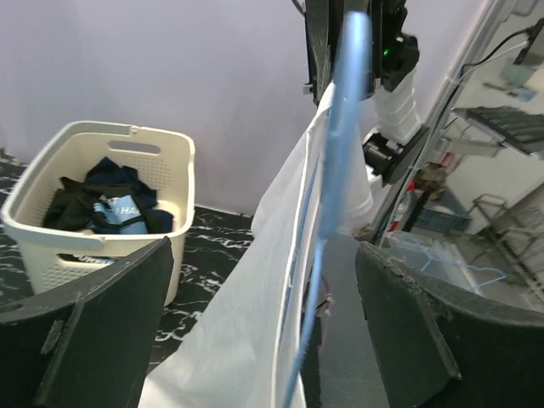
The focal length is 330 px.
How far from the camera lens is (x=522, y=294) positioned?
2.203 meters

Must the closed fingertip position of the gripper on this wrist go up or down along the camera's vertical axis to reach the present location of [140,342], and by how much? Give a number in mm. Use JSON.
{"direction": "down", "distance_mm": 28}

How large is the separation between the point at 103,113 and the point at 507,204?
2.761m

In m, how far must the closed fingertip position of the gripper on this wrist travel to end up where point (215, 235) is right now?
0.672

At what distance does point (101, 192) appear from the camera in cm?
55.2

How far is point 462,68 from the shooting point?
0.666m

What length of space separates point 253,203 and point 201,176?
0.162 metres

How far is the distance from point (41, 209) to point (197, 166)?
0.390m

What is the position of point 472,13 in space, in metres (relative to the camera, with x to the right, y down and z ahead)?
(0.409, -0.383, 0.651)

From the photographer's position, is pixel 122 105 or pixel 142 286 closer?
pixel 142 286

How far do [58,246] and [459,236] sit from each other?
2.800 metres

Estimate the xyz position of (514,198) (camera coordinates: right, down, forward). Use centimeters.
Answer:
(181.7, -5.7, 240.1)

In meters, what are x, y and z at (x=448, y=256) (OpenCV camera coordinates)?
(0.536, 0.147, 0.970)

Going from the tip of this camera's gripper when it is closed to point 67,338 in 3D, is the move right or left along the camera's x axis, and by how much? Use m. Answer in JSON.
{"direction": "left", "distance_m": 0.042}

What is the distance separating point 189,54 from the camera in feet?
2.389

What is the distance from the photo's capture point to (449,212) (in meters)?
2.571

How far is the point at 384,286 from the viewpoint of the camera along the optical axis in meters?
0.111

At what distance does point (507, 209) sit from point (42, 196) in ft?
9.495

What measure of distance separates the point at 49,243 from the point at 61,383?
1.485ft

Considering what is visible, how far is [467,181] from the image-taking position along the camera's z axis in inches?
109.08

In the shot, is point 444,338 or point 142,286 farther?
point 142,286

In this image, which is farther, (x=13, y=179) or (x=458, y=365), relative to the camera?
(x=13, y=179)

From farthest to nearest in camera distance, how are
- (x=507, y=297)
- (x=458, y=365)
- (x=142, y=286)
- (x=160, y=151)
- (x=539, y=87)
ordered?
1. (x=539, y=87)
2. (x=507, y=297)
3. (x=160, y=151)
4. (x=142, y=286)
5. (x=458, y=365)

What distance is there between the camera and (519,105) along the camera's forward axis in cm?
300.6

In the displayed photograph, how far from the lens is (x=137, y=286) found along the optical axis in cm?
11.1

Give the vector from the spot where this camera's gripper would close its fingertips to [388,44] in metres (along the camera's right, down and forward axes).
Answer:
(0.153, -0.218, 0.257)

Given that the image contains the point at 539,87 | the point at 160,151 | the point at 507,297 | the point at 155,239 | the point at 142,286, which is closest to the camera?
the point at 142,286
